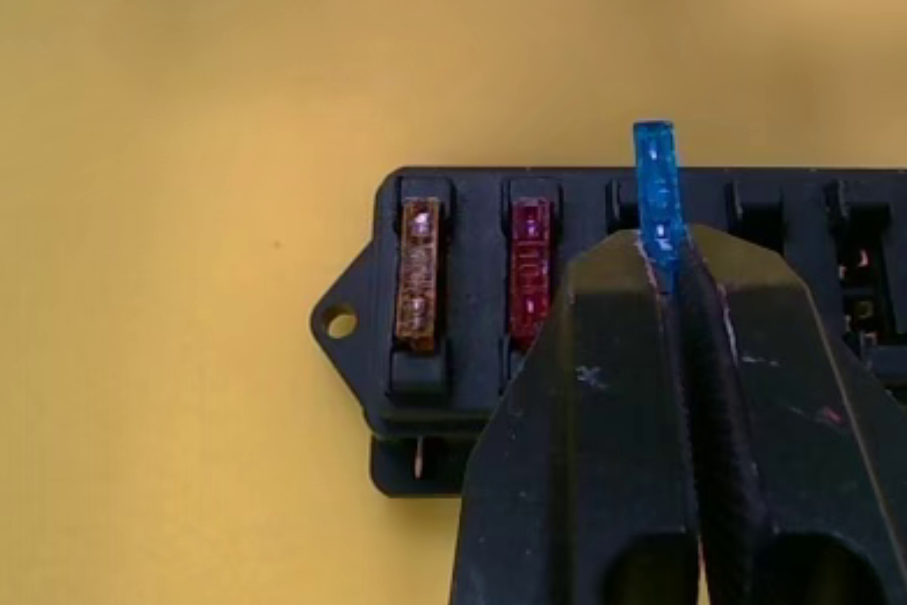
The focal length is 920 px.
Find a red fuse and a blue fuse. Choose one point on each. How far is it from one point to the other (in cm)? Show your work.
Red fuse: pixel (414, 327), depth ≈ 11.8 cm
Blue fuse: pixel (662, 223), depth ≈ 9.7 cm
Difference in the image plane ≈ 3.3 cm
Depth difference = 11.8 - 9.7 = 2.1 cm
Distance = sqrt(difference in the image plane^2 + depth difference^2) = sqrt(3.3^2 + 2.1^2) = 3.9 cm
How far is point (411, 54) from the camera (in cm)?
17.0
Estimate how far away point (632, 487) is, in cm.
6.0
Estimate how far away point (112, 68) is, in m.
0.16
